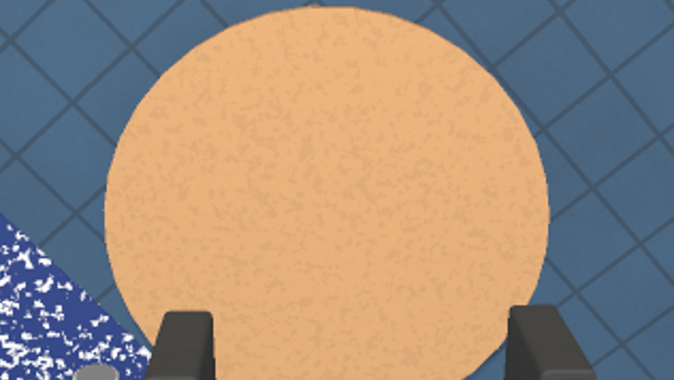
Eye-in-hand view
Say how far point 461,370 is from the coaster at 329,210.
Answer: 5.1cm
how far between point 252,39 and point 274,24
Answer: 0.5cm
depth from camera for point 28,287
Answer: 19.0cm
For this image, determine the depth of point 461,370.
Answer: 19.3cm
Not the pixel distance, the real one: how far is point 585,116 from point 442,1?
Answer: 4.1cm
How far into the scene is point 442,1, counting from the camera?
Answer: 16.8cm
What is the depth value of the coaster at 329,210?
Answer: 17.9cm
Can you tell how far point 252,39 is from the camera?
Answer: 16.6cm
